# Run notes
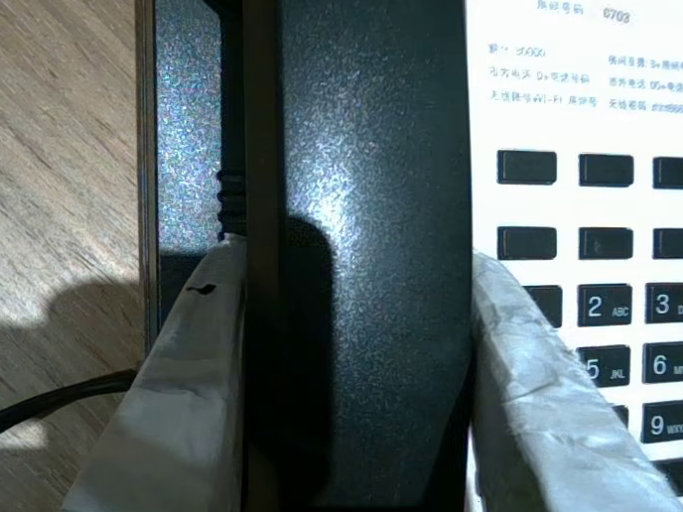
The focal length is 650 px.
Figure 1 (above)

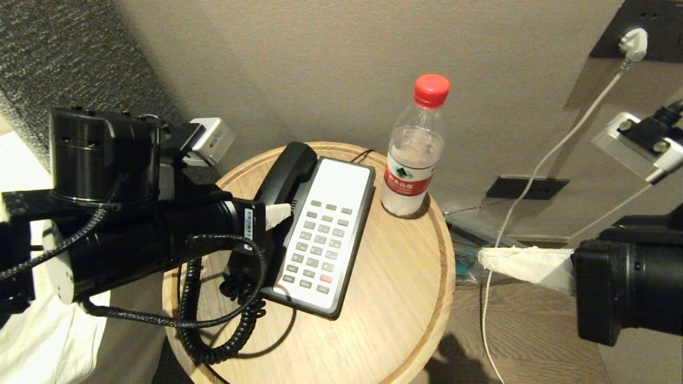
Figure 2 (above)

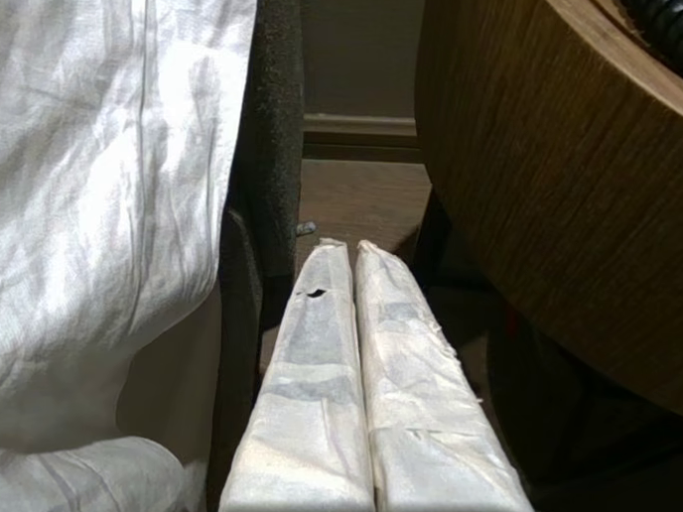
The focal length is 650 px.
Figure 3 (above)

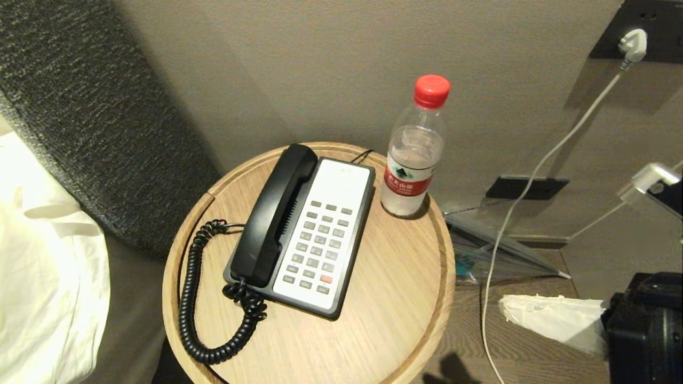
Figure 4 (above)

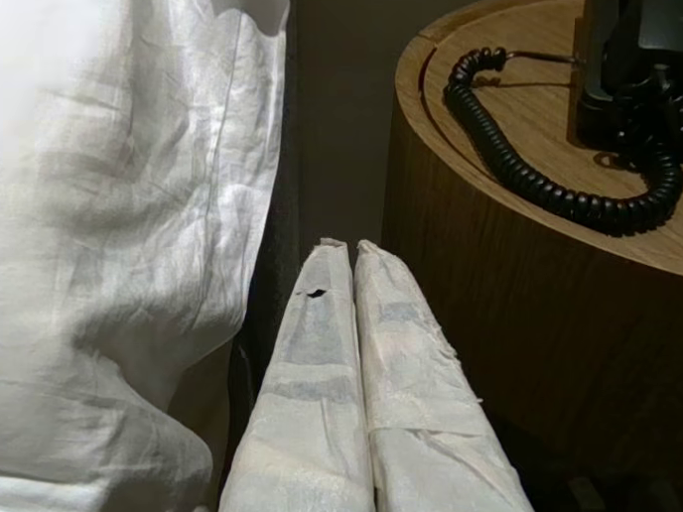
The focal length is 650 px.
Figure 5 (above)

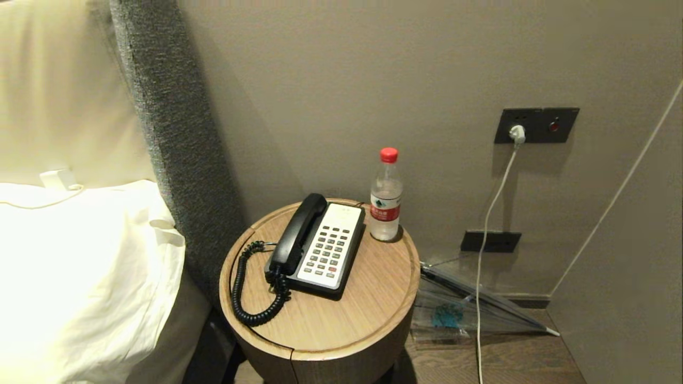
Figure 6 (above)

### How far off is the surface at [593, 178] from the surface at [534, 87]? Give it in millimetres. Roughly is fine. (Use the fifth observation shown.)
Roughly 114 mm.

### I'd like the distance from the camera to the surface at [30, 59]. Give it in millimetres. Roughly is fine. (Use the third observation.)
Roughly 183 mm.

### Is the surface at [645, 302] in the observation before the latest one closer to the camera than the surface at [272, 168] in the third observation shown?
Yes.

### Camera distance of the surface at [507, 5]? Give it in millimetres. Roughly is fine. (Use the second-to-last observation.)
Roughly 574 mm.

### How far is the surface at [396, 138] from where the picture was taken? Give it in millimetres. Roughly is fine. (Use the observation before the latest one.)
Roughly 447 mm.

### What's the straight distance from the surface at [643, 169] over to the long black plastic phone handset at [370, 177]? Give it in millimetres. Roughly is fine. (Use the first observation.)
Roughly 107 mm.

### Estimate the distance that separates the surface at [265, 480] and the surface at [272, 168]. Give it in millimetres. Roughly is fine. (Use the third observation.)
Roughly 443 mm.

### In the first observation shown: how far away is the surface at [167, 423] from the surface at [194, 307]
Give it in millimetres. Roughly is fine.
Roughly 24 mm.

